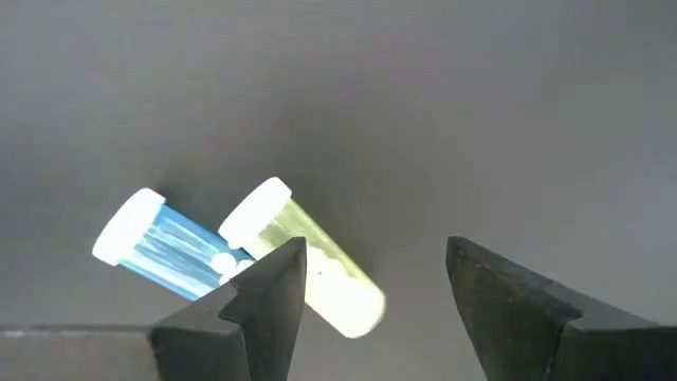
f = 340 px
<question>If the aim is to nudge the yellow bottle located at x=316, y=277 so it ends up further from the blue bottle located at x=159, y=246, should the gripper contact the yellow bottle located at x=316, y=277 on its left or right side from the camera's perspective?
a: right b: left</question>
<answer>b</answer>
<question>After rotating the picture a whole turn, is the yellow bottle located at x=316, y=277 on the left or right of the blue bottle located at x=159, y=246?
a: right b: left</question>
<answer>a</answer>
